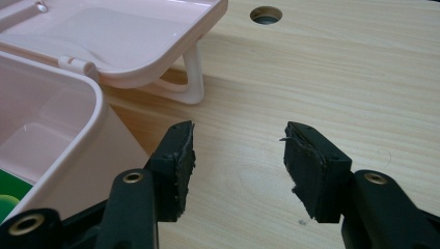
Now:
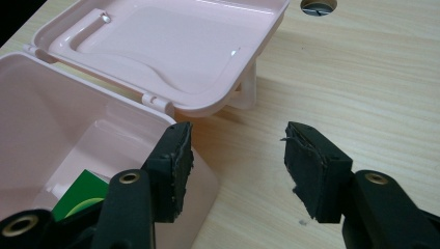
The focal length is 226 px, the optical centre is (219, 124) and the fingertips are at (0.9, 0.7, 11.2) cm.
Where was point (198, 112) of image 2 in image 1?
[127, 78]
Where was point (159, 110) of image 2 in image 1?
[78, 72]
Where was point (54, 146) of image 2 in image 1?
out of view
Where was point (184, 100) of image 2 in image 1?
[112, 69]
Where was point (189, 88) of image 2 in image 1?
[122, 64]
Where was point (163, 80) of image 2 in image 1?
[96, 57]
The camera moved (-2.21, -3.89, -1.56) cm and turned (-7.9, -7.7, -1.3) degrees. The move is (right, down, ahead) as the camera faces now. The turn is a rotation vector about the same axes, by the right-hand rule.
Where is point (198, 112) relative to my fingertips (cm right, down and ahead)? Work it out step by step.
Same point in image 1: (127, 78)
Lens distortion: small
Without the rotation = (127, 78) rotated by (7.9, 7.7, 1.3) degrees = (159, 45)
Disparity in y = 45 − 112 = -67 px
Pixels from centre = 45 − 124 = -79 px
Depth = (focal length × move down − pixels from centre × move ahead) / disparity = (226 × (-3.89) − (-79) × (-1.56)) / (-67) = (-879.14 − 123.24) / (-67) = -1002.38 / (-67) = 15.0 cm
Right of the camera = (x − centre x) × depth / focal length = (198 − 219) × 15.0 / 226 = -1.4 cm
Down from the camera = (y − centre y) × depth / focal length = (112 − 124) × 15.0 / 226 = -0.8 cm
Offset = (right, down, depth) − fingertips = (-1.4, -0.8, 15.0) − (0.9, 0.7, 11.2) = (-2.3, -1.5, 3.8) cm
Is that point where the fingertips would close? no
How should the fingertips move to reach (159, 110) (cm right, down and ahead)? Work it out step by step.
Same point in image 1: (78, 72)
Lens distortion: small
Without the rotation = (78, 72) rotated by (7.9, 7.7, 1.3) degrees = (114, 40)
Disparity in y = 40 − 110 = -70 px
Pixels from centre = 40 − 124 = -84 px
Depth = (focal length × move down − pixels from centre × move ahead) / disparity = (226 × (-3.89) − (-84) × (-1.56)) / (-70) = (-879.14 − 131.04) / (-70) = -1010.18 / (-70) = 14.4 cm
Right of the camera = (x − centre x) × depth / focal length = (159 − 219) × 14.4 / 226 = -3.8 cm
Down from the camera = (y − centre y) × depth / focal length = (110 − 124) × 14.4 / 226 = -0.9 cm
Offset = (right, down, depth) − fingertips = (-3.8, -0.9, 14.4) − (0.9, 0.7, 11.2) = (-4.7, -1.6, 3.2) cm
Is that point where the fingertips would close? no
